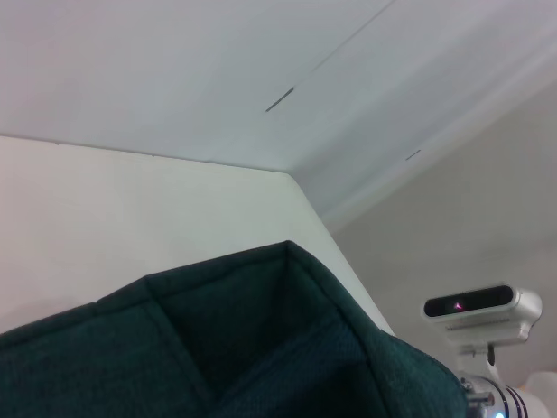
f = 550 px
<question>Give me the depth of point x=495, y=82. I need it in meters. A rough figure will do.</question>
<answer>1.07 meters</answer>
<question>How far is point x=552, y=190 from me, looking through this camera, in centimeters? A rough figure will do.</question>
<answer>136 centimeters</answer>
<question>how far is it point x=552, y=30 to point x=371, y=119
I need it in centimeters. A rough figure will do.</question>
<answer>37 centimeters</answer>
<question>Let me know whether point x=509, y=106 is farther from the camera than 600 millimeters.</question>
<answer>Yes</answer>
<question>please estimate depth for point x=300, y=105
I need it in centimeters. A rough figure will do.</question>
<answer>68 centimeters</answer>
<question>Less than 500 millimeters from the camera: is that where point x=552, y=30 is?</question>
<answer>No</answer>
